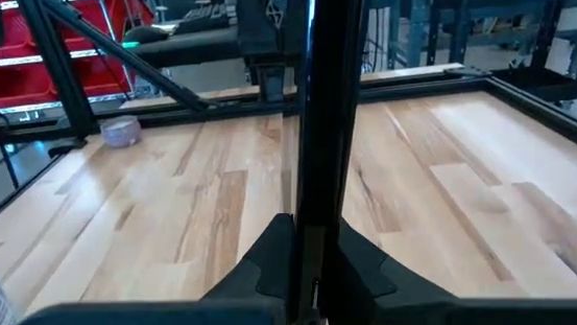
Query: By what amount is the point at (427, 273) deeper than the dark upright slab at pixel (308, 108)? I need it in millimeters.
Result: 210 mm
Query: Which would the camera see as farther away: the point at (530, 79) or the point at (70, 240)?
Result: the point at (530, 79)
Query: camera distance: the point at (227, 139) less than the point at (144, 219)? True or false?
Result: false
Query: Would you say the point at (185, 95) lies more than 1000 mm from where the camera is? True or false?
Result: false
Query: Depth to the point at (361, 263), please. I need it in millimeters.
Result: 72 mm
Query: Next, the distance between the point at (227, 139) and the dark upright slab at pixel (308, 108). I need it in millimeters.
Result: 482 mm
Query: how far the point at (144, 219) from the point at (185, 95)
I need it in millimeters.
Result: 291 mm
